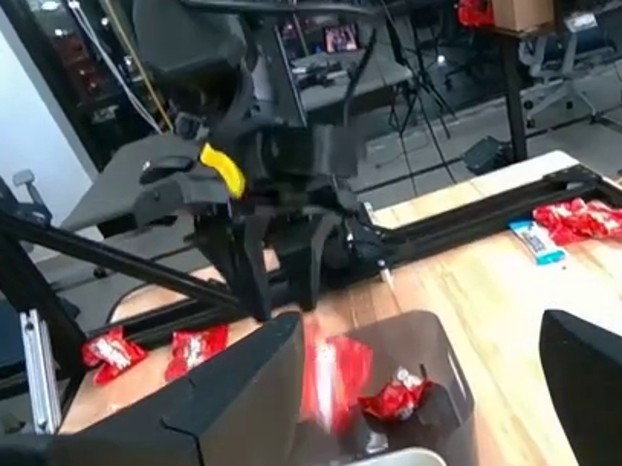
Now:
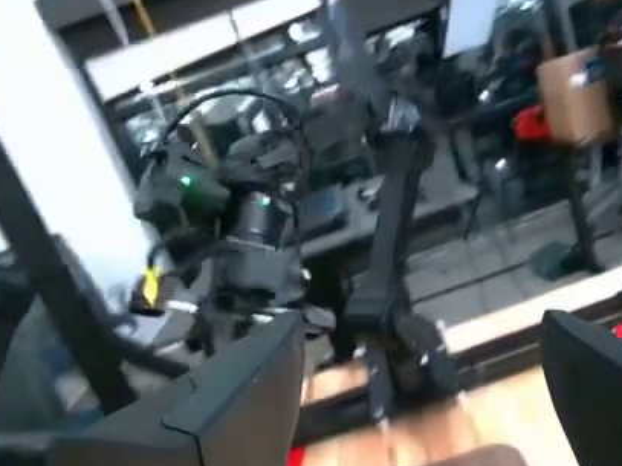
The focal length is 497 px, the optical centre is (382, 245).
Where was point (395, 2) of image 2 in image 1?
out of view
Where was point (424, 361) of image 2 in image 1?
[349, 239]
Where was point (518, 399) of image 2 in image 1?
[443, 273]
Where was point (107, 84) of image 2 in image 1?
out of view
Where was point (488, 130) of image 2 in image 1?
[429, 20]
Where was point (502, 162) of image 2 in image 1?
[443, 56]
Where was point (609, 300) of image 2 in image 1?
[534, 183]
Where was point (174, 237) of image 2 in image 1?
moved
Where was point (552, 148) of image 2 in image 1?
[494, 40]
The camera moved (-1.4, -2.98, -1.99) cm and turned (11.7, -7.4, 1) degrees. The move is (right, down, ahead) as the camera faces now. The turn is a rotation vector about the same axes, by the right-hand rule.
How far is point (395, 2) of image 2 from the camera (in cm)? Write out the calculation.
In image 1: out of view, so can't triangulate
Depth by eye ≈ 320.4 cm
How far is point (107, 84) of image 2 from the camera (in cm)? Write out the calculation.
In image 1: out of view, so can't triangulate
Depth by eye ≈ 324.6 cm
